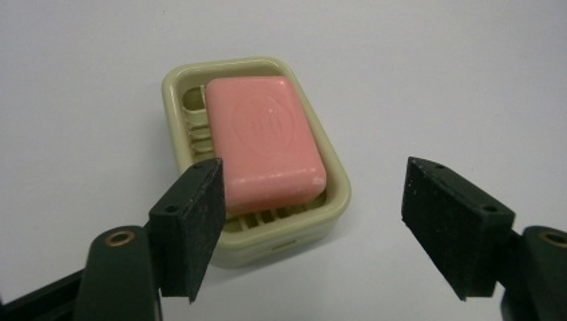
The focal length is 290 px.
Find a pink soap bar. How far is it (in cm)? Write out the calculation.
Pixel: (264, 141)
Edge pixels: (215, 150), (311, 129)
Size in pixels = √((311 - 215)² + (150 - 129)²) = 98 px
Real size ≈ 5.1 cm
Depth = focal length · real size / size in pixels = 290 · 5.1 / 98 = 15.1 cm
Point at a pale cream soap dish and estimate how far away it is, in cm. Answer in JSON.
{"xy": [336, 175], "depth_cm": 15.8}
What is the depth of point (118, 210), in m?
0.160
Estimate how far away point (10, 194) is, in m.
0.155
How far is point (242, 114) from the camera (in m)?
0.153
